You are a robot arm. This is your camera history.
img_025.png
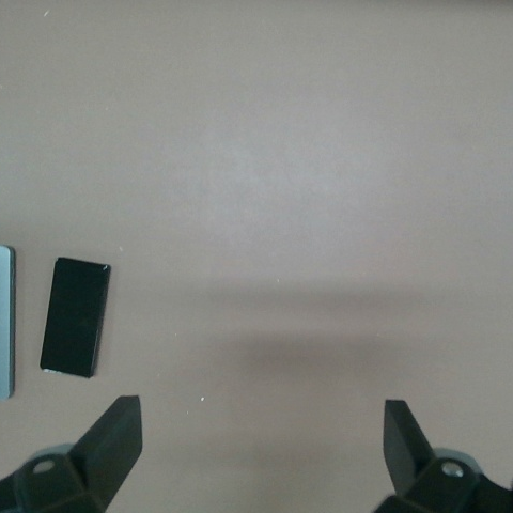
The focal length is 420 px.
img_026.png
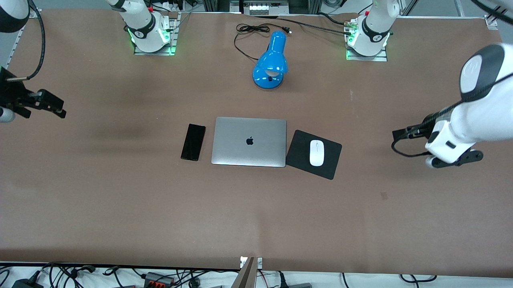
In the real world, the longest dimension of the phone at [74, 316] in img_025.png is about 155 millimetres.
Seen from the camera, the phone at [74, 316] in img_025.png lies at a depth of 553 millimetres.
